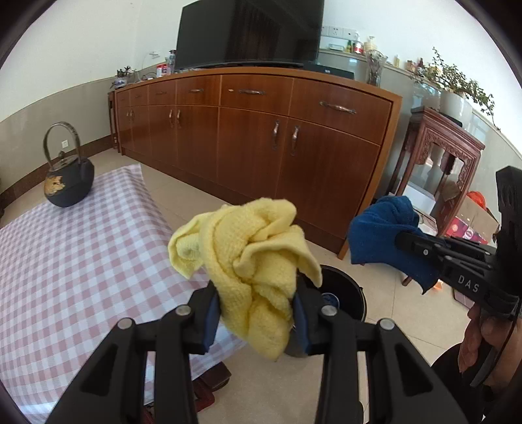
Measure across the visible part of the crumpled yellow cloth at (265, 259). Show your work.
Real size ≈ 5.7 cm
Edge pixels: (220, 300), (301, 228)
Size in pixels = √((301 - 220)² + (300 - 228)²) = 108 px
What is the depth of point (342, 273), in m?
0.53
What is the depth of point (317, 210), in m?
0.87
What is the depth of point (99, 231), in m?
0.27
